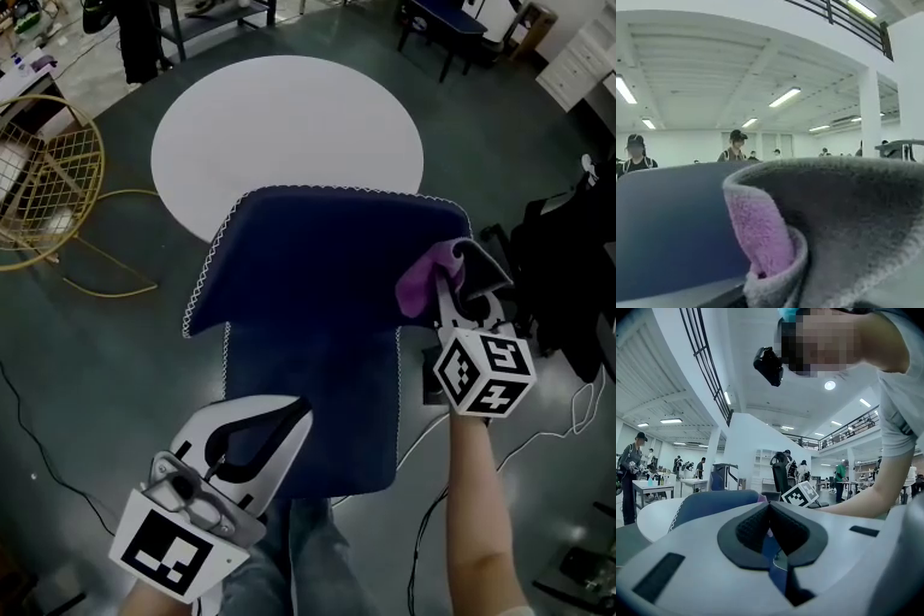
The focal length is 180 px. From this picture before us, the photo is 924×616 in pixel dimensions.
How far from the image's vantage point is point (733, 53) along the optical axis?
7.854 feet

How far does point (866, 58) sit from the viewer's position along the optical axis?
7.181ft

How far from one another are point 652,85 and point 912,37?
432.9 centimetres

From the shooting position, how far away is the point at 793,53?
7.874 feet

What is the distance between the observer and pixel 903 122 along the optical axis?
93.39 inches

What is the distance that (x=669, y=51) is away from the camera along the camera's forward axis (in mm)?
2125

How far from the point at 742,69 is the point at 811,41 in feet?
4.380

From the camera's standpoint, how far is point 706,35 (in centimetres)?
194.3

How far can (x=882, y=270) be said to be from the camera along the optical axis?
50mm

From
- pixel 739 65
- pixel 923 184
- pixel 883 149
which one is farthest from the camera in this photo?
pixel 739 65

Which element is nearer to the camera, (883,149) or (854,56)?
(883,149)

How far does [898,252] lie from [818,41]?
227.5cm

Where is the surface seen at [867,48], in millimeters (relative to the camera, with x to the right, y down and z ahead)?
(1307, -1558, 2214)

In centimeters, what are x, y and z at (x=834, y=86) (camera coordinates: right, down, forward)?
(122.4, -137.4, 338.9)

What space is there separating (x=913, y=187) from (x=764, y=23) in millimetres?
1999

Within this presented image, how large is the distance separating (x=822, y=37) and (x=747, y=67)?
1272 millimetres

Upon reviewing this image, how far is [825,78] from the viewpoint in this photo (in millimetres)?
3148

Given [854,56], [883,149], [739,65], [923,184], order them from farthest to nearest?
[739,65]
[854,56]
[883,149]
[923,184]

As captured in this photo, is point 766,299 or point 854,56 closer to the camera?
point 766,299

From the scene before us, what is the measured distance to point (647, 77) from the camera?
8.594 ft

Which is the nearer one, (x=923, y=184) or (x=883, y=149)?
(x=923, y=184)

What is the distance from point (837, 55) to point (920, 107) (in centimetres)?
144.1

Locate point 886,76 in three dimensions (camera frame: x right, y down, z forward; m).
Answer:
(1.726, -1.264, 2.387)
